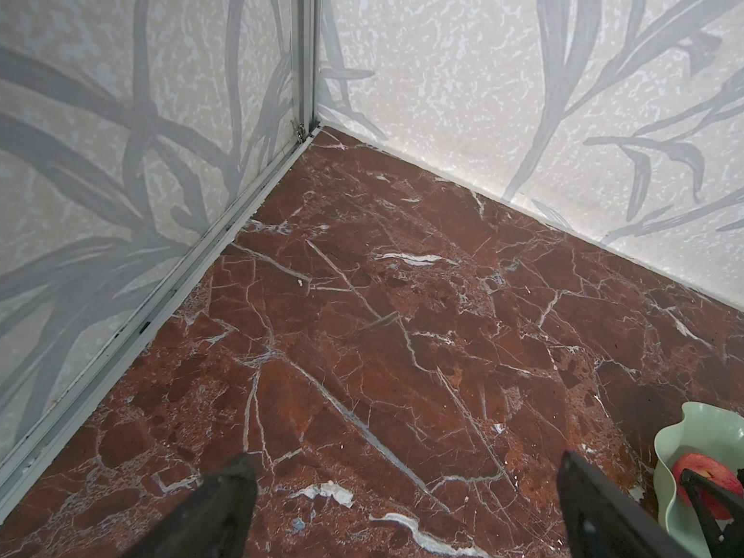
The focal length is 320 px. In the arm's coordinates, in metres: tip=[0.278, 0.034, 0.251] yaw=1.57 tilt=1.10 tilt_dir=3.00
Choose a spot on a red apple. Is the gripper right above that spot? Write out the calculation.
Red apple: at (704, 473)
Spot straight below the gripper: (333, 512)
Error right in the picture ≈ 0.385 m
Error up in the picture ≈ 0.029 m
Picture right, in the arm's axes = (cos(yaw), sin(yaw)) = (cos(1.57), sin(1.57)) = (0.001, 1.000)
Picture up, in the arm's axes = (-sin(yaw), cos(yaw)) = (-1.000, 0.001)
Move = error right × picture right + error up × picture up = 0.385 × (0.001, 1.000) + 0.029 × (-1.000, 0.001) = (-0.029, 0.385) m
Goal = tip + move = (0.278, 0.034) + (-0.029, 0.385) = (0.249, 0.419) m
Distance to move = √((-0.029)² + 0.385²) = 0.386 m
Lined up (within 0.02 m)? 0.386 ≥ 0.02, so no
